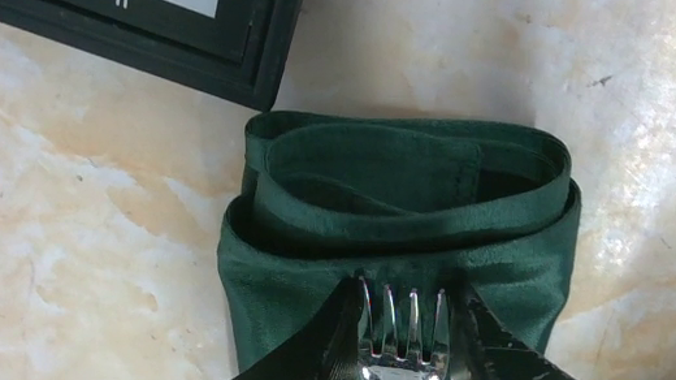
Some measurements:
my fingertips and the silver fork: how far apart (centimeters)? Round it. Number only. 2
